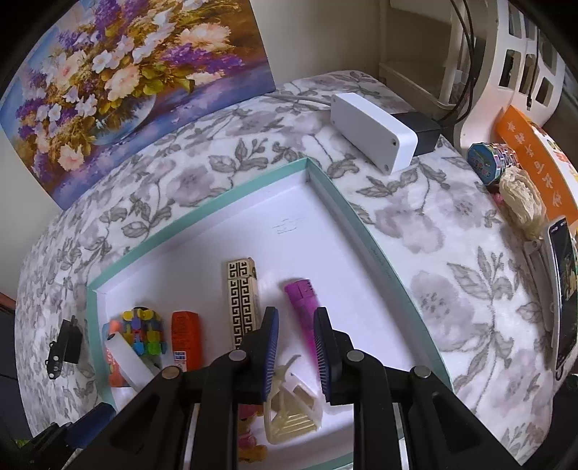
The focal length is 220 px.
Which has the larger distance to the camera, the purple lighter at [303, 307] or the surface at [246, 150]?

It's the surface at [246, 150].

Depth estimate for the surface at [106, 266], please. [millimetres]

It's roughly 215 millimetres from the lens.

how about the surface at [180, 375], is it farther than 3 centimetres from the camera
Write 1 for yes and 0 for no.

1

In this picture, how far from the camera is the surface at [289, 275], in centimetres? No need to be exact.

It's 18 centimetres away.

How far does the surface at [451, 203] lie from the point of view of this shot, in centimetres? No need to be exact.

18 centimetres or so.

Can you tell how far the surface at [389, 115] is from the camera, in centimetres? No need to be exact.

That's 18 centimetres.

